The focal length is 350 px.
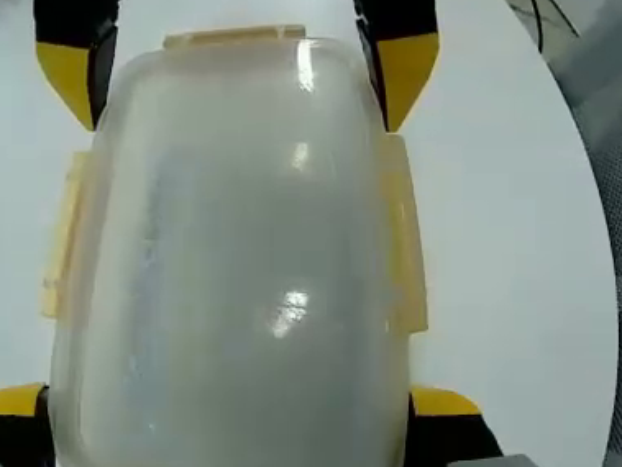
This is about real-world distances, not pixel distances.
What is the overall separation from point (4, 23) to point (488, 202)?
1.952 feet

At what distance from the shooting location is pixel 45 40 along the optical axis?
0.074 m

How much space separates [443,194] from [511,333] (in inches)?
3.38

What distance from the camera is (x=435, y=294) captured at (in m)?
0.167

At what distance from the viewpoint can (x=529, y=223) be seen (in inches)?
7.16

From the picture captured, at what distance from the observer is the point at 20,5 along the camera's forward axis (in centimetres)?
28.6

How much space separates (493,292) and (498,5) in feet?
0.976

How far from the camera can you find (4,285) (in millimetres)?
157

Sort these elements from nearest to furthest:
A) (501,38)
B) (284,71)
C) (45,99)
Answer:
1. (284,71)
2. (45,99)
3. (501,38)

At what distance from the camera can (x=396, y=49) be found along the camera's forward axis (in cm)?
9.5

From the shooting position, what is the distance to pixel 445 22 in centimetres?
24.4

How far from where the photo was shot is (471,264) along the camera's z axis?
6.80 inches

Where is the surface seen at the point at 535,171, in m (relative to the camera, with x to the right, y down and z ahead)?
(0.153, -0.039, 0.195)

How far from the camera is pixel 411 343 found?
158 mm

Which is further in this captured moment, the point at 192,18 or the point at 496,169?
the point at 192,18

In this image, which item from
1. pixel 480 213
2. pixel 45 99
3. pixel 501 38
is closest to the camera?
pixel 480 213

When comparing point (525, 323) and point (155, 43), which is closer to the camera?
point (525, 323)

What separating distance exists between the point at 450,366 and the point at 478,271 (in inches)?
2.02

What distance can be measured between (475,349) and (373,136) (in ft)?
0.382

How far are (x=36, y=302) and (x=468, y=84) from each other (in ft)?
1.049

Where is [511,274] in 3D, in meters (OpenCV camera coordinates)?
(0.114, 0.023, 0.171)

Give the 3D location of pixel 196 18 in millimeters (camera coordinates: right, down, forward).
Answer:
(-87, -179, 237)

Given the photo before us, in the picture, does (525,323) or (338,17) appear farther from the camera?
(338,17)
